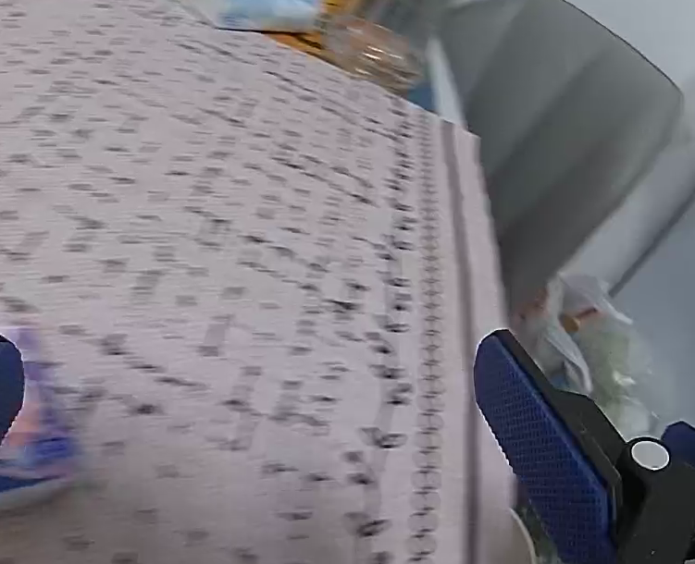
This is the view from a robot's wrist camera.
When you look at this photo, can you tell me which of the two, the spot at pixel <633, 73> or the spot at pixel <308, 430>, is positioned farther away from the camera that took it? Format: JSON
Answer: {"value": "spot at pixel <633, 73>"}
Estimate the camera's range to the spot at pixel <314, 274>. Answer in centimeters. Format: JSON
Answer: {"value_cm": 32.6}
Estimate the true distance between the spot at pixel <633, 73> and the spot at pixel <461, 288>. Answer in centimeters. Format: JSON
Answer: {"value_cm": 57.1}
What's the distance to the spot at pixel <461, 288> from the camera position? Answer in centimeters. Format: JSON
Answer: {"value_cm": 38.8}
